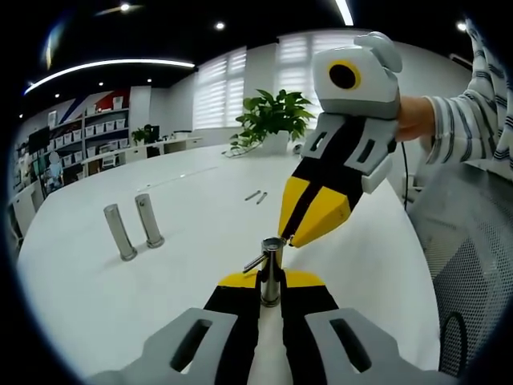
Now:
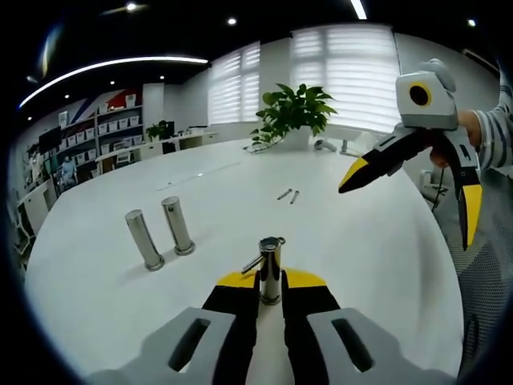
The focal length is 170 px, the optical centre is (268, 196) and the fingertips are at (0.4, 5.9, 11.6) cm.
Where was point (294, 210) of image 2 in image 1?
[259, 210]
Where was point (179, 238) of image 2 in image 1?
[150, 232]
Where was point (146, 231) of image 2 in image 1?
[121, 224]
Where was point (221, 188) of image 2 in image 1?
[196, 190]
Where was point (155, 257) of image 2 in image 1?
[129, 248]
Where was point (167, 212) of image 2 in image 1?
[138, 206]
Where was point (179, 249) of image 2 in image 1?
[150, 242]
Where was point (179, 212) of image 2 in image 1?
[150, 208]
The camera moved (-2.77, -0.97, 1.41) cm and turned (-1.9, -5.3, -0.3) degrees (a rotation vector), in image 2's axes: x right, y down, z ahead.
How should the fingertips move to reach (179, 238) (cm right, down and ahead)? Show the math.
Match in image 1: (150, 232)
Lens distortion: too large to triangulate
Depth by eye ≈ 16.3 cm
Right of the camera ≈ -9.6 cm
Down from the camera ≈ 4.6 cm
Offset = (right, down, depth) - fingertips = (-9.6, 4.6, 16.3) - (0.4, 5.9, 11.6) = (-10.0, -1.3, 4.7) cm
If I closed now, would that point be between the fingertips? no
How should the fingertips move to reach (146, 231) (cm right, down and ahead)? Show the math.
Match in image 1: (121, 224)
Lens distortion: significant, but it mostly cancels in the depth
With the camera's turn undone = (121, 224) rotated by (1.9, 5.3, 0.3) degrees = (147, 216)
Parallax in y = 216 - 231 = -15 px
Pixels from centre = 216 - 196 = 20 px
Depth = (focal length × move down - pixels from centre × move ahead) / parallax = (170 × (-0.97) - 20 × 1.41) / (-15) = (-164.9 - 28.2) / (-15) = -193.1 / (-15) = 12.9 cm
Right of the camera ≈ -11.6 cm
Down from the camera ≈ 3.4 cm
Offset = (right, down, depth) - fingertips = (-11.6, 3.4, 12.9) - (0.4, 5.9, 11.6) = (-12.0, -2.5, 1.3) cm
If I closed now, would that point be between the fingertips? no
